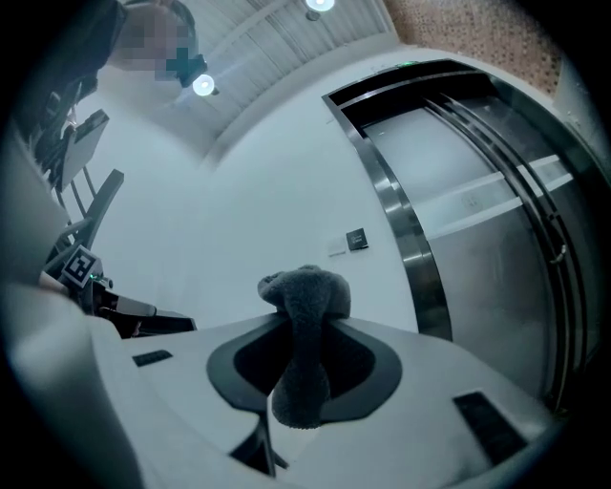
The estimated depth of the point at <415, 252> from the camera is 42.6 cm.
In this image, the depth of the point at <232, 123> is roughly 304.0 cm.
Seen from the camera, of the point at <361, 250> and the point at <324, 211> the further one is the point at <324, 211>.
The point at <308, 237> and the point at <183, 322> differ in depth, and the closer of them is the point at <308, 237>.
The z-distance from the camera to the point at <316, 315> is 9.0 cm.
